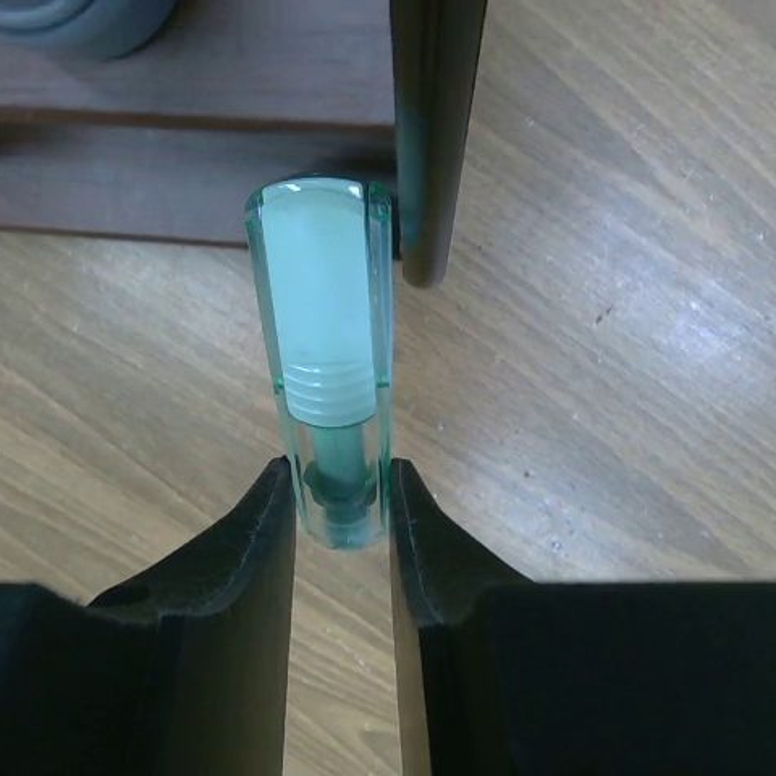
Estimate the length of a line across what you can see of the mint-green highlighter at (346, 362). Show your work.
Real size ~ 2.4 cm
Opposite edges: (269, 362), (392, 362)
Size in the image = 392 - 269 = 123 px
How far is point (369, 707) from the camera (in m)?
0.236
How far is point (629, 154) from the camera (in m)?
0.169
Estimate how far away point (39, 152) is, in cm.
14.0
